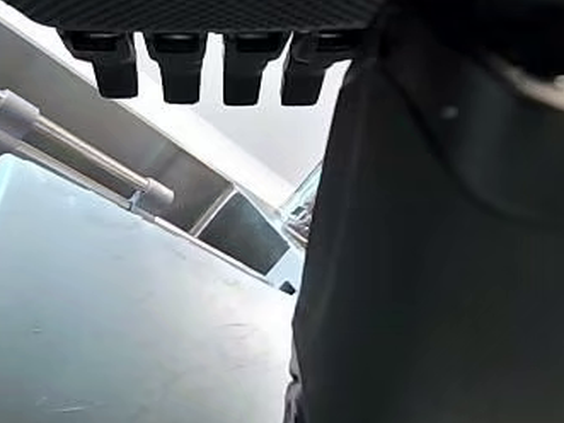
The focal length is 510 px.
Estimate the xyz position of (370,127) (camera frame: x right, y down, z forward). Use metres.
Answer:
(0.009, -0.009, 0.055)

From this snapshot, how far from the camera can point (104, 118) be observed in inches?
14.96

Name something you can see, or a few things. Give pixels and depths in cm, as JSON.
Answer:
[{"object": "cup", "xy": [65, 343], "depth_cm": 11.6}]

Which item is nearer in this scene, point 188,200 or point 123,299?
point 123,299

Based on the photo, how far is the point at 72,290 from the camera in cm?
11.8

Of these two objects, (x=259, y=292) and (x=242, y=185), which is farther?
(x=242, y=185)

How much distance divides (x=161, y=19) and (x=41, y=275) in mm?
72

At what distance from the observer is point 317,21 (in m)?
0.073

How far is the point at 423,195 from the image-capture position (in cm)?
5.3

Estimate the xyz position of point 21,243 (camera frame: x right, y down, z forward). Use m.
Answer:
(-0.062, 0.008, 0.114)

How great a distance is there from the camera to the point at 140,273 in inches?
5.11

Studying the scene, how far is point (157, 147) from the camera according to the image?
0.419 meters

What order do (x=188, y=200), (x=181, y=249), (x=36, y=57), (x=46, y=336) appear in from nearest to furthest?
(x=46, y=336), (x=181, y=249), (x=36, y=57), (x=188, y=200)

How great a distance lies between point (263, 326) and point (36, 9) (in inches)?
4.08

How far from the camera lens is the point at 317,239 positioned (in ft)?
0.225

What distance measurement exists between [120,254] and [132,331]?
0.020 metres

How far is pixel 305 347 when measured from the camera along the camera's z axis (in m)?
0.073

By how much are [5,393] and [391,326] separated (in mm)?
95
